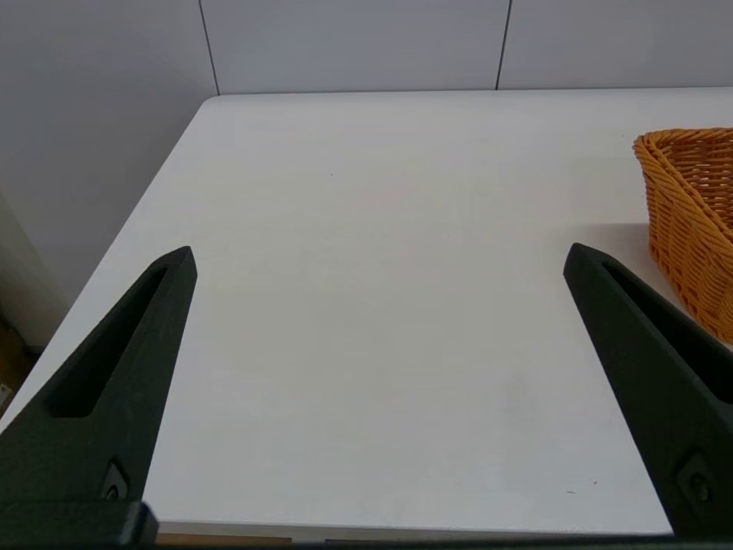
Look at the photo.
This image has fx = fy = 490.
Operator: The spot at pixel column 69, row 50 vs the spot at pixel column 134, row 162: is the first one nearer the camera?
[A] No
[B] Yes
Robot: [B]
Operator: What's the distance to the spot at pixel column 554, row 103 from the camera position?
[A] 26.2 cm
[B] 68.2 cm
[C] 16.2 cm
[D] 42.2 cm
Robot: [B]
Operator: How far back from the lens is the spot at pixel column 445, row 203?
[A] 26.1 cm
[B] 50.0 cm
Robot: [B]
